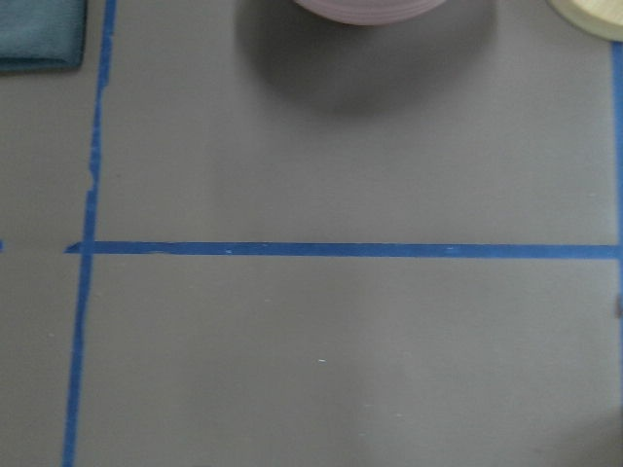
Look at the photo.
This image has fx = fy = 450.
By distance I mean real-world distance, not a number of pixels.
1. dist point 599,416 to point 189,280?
Approximately 30.6 centimetres.
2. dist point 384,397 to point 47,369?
Approximately 25.6 centimetres.
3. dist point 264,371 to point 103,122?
Approximately 23.4 centimetres.
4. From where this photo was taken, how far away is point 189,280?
Approximately 34.2 centimetres.
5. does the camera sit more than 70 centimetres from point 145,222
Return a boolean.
False
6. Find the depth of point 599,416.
Approximately 30.8 centimetres.
